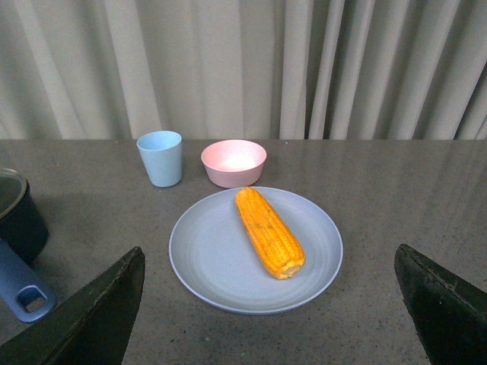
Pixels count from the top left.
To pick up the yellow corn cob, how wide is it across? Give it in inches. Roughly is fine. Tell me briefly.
Around 2 inches, I'd say.
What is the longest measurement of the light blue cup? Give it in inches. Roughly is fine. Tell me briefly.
Roughly 4 inches at its longest.
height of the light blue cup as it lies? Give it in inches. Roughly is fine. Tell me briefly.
Its top is 3 inches up.
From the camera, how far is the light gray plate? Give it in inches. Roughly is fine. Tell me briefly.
Approximately 16 inches.
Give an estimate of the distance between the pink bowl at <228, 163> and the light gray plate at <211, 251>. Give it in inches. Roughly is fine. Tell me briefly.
I get 9 inches.
